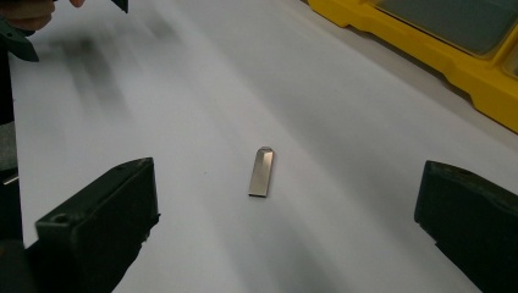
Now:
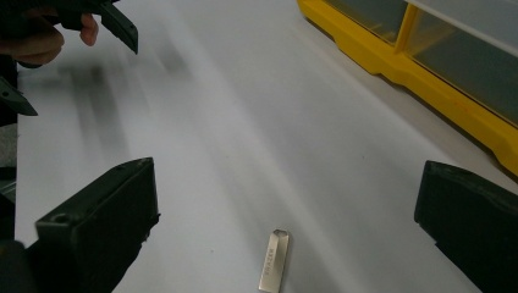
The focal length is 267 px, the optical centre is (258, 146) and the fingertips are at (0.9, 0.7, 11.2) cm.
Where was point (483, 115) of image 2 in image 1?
[433, 43]
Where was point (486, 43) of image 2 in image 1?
out of view
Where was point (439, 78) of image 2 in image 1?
[397, 20]
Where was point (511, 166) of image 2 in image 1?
[457, 82]
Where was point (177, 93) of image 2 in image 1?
[168, 55]
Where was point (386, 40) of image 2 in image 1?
out of view
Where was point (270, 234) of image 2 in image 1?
[256, 153]
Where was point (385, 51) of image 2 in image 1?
[351, 3]
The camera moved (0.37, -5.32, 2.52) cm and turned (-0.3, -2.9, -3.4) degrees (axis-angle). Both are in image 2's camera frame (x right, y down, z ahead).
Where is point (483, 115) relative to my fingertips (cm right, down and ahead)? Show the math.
Same point in image 1: (433, 43)
Lens distortion: small
With the camera's turn undone = (433, 43) rotated by (0.3, 2.9, 3.4) degrees = (460, 49)
Disparity in y = 49 - 115 = -66 px
Pixels from centre = 49 - 146 = -97 px
Depth = (focal length * move down - pixels from centre * move ahead) / disparity = (267 * (-5.32) - (-97) * 2.52) / (-66) = (-1420.44 - (-244.44)) / (-66) = -1176 / (-66) = 17.8 cm
Right of the camera ≈ 15.2 cm
Down from the camera ≈ -2.1 cm
From the fingertips = (right, down, depth) - fingertips = (15.2, -2.1, 17.8) - (0.9, 0.7, 11.2) = (14.3, -2.8, 6.6) cm
Between the fingers? no
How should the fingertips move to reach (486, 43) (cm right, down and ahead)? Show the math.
Same point in image 1: out of view, so can't triangulate
Depth by eye ≈ 16.3 cm
Right of the camera ≈ 14.1 cm
Down from the camera ≈ -6.4 cm
From the fingertips = (right, down, depth) - fingertips = (14.1, -6.4, 16.3) - (0.9, 0.7, 11.2) = (13.2, -7.1, 5.1) cm
Between the fingers? no
